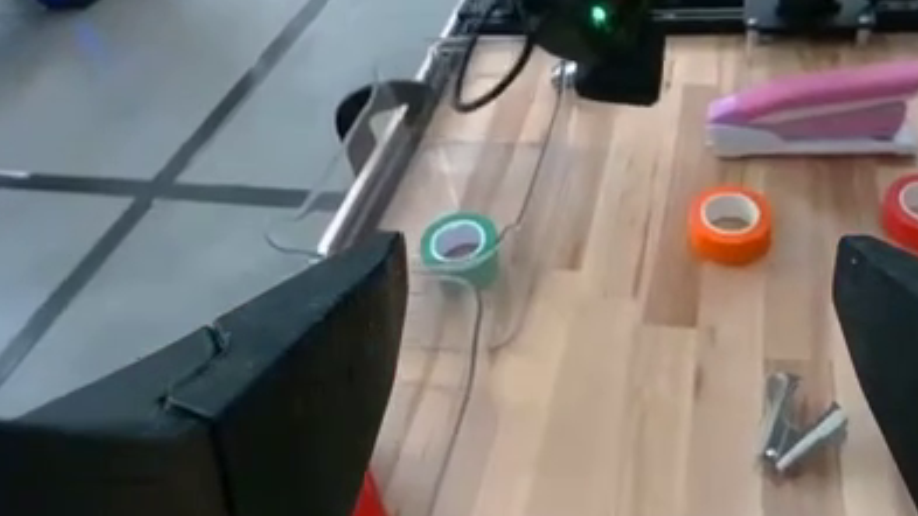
Tell me if the green tape roll at x=461, y=239 would slide into a 3 centimeters opening without touching the sides.
a: Yes
b: No
Answer: b
What's the distance from my viewpoint to the green tape roll at x=461, y=239?
a: 127.6 centimeters
b: 59.3 centimeters
Answer: b
